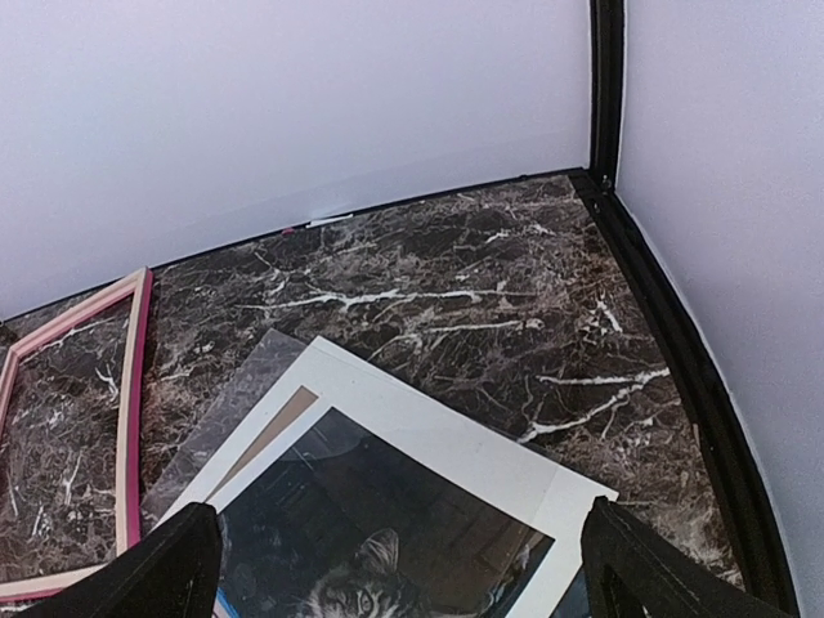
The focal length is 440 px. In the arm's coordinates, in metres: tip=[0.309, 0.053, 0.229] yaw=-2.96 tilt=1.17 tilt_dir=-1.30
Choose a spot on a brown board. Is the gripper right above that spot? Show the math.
Brown board: at (290, 419)
Spot straight below the gripper: (469, 591)
Offset right in the picture ≈ -0.147 m
Offset up in the picture ≈ 0.150 m
Picture right, in the arm's axes = (cos(yaw), sin(yaw)) = (cos(-2.96), sin(-2.96)) = (-0.984, -0.181)
Picture up, in the arm's axes = (-sin(yaw), cos(yaw)) = (0.181, -0.984)
Move = offset right * picture right + offset up * picture up = -0.147 * (-0.984, -0.181) + 0.150 * (0.181, -0.984) = (0.172, -0.121) m
New position = tip + move = (0.309, 0.053) + (0.172, -0.121) = (0.481, -0.068) m
Length of the move = sqrt(0.172^2 + (-0.121)^2) = 0.210 m
Lined up (within 0.02 m)? 0.210 >= 0.02, so no
